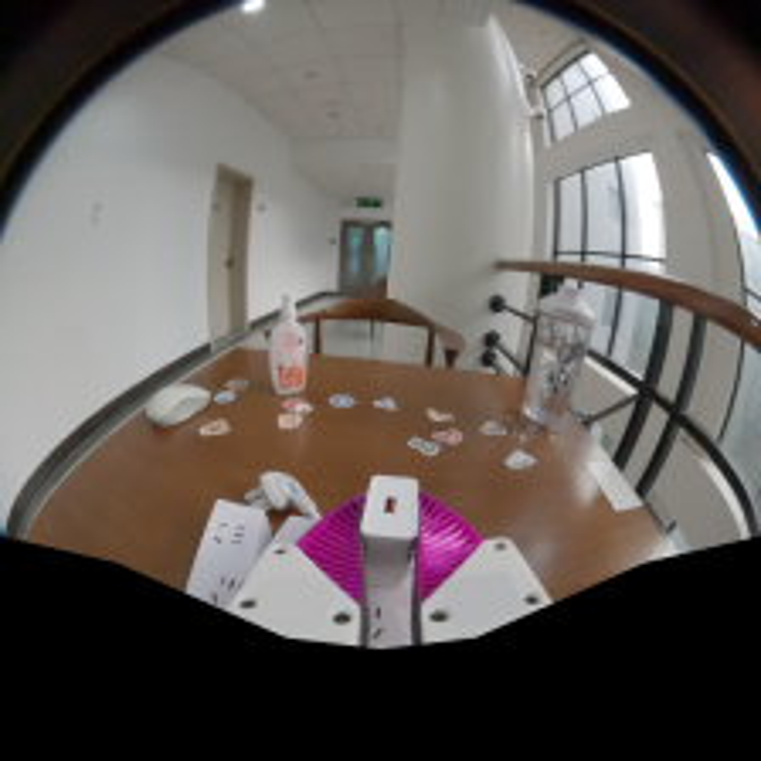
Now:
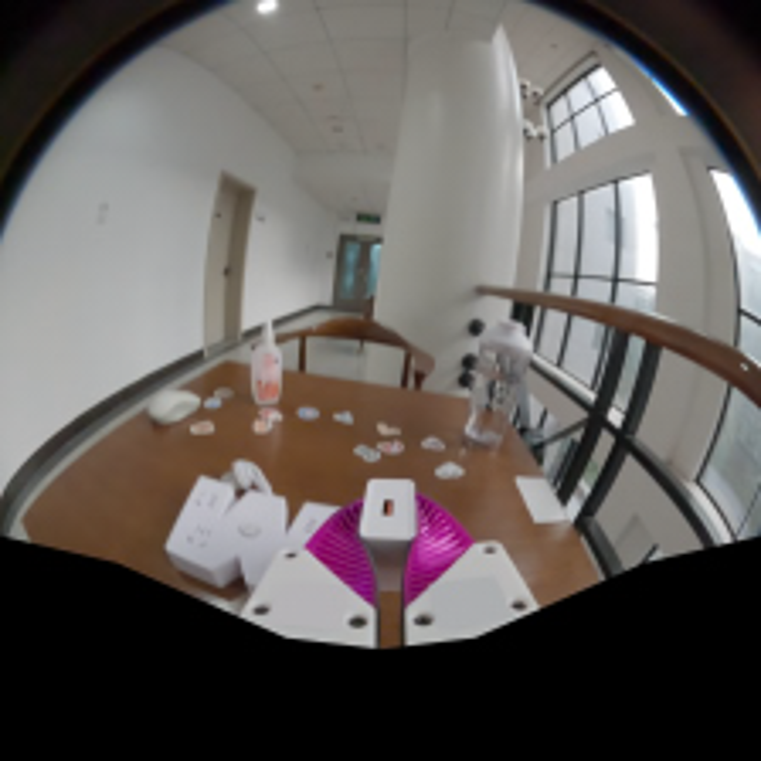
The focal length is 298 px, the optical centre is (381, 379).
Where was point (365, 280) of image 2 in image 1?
[369, 265]
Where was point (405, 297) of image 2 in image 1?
[421, 275]
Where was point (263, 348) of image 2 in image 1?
[283, 326]
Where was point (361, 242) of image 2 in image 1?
[364, 227]
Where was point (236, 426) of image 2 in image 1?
[255, 422]
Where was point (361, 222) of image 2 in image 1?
[363, 207]
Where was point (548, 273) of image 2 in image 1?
[555, 250]
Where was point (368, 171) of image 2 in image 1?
[368, 155]
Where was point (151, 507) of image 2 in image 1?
[156, 541]
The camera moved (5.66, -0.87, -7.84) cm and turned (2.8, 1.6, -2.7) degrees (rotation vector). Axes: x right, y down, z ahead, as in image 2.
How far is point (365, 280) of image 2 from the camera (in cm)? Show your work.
Same point in image 1: (369, 265)
Lens distortion: small
With the camera's turn undone = (369, 265) rotated by (-2.8, -1.6, 2.7) degrees = (366, 281)
Parallax in x = 366 - 365 = 1 px, too small to triangulate
Depth by eye: about 703.0 cm
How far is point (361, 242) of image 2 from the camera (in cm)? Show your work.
Same point in image 1: (364, 227)
Lens distortion: too large to triangulate
Depth by eye: about 679.7 cm
